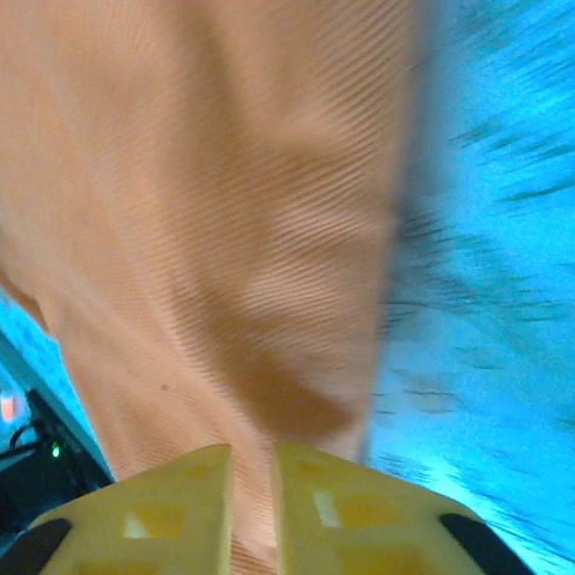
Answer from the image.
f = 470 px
Q1. How should I move — left/right, up/down — so the gripper aims at the trousers located at (195, 215), in mm? Reply in plain English.
A1. Just 13 mm to the left and 39 mm up.

Q2. how far forward along the gripper's pointing direction is the trousers located at (195, 215) relative to the finger tips
Answer in mm. Reply in plain English.
A2. About 42 mm along the axis.

